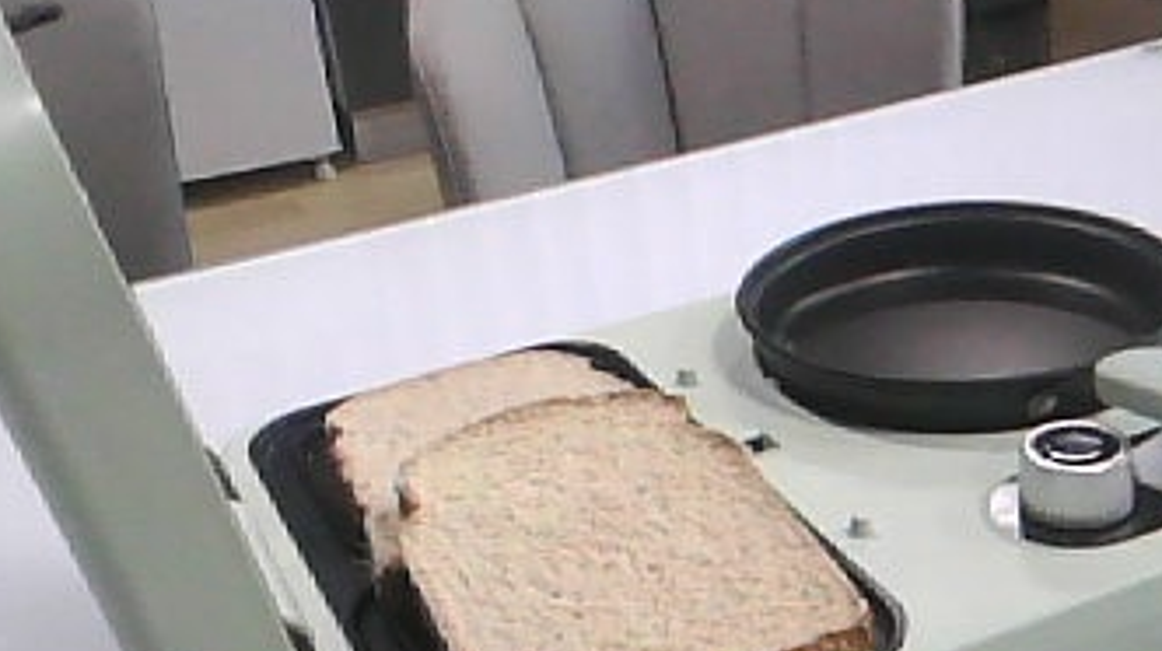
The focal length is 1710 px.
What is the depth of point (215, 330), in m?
0.831
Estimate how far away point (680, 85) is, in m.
1.513
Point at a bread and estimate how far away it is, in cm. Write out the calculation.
Pixel: (617, 582)
Edge pixels: (439, 631), (789, 509)
Size in the image = √((789 − 439)² + (631 − 509)²) = 371 px
Physical size ≈ 10.2 cm
Distance = focal length × physical size ÷ size in the image = 1710 × 10.2 ÷ 371 = 47.0 cm
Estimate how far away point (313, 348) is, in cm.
80.4
